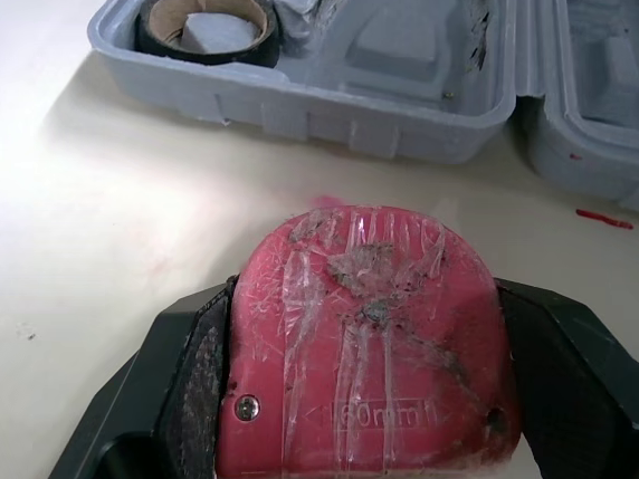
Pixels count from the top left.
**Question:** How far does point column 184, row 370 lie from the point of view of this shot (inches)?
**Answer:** 2.6

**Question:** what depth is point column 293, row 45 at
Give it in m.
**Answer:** 0.139

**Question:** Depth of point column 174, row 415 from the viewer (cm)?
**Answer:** 6.0

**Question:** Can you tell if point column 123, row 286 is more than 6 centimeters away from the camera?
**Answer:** Yes.

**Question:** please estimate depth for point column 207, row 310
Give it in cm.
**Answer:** 8.1

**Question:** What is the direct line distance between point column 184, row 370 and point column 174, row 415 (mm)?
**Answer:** 7

